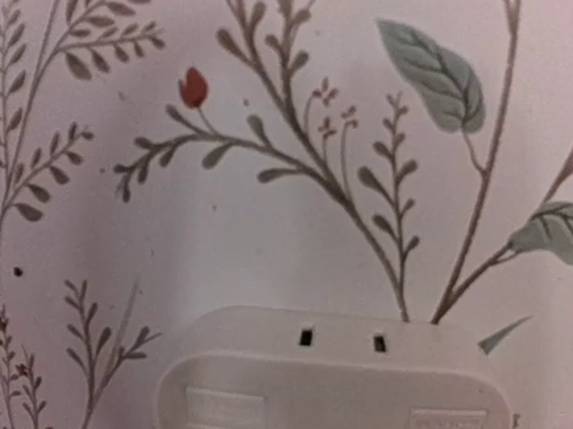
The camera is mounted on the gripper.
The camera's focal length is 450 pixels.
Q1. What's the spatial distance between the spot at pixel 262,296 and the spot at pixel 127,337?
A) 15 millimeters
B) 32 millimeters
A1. B

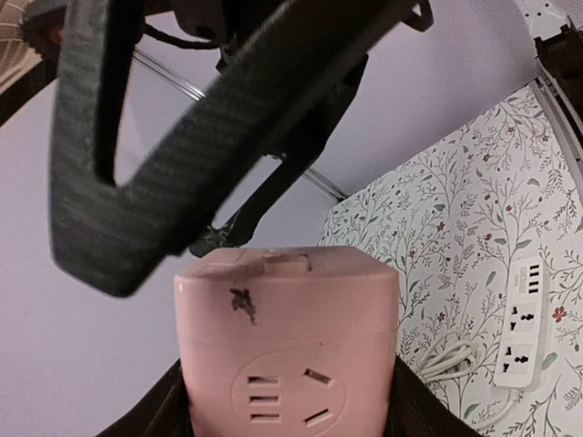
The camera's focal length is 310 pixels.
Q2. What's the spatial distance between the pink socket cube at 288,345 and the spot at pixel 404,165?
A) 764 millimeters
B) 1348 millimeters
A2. A

